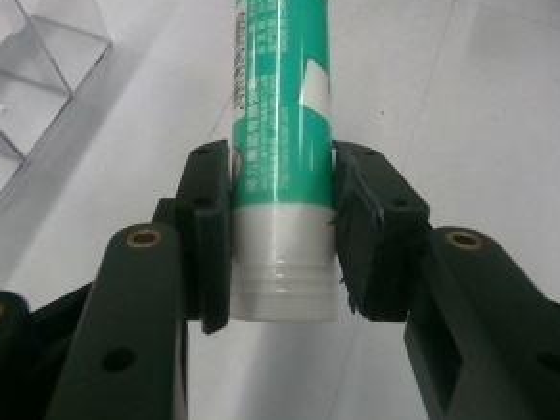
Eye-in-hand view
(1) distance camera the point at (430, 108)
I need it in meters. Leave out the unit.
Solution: 0.214
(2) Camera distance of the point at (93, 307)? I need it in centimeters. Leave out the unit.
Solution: 5.9
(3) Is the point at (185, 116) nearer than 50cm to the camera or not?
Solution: Yes.
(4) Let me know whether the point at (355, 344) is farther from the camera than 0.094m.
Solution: Yes.
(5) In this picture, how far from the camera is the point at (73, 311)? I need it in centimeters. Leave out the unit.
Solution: 7.1
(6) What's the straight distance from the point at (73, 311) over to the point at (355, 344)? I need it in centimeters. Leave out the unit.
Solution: 11.8
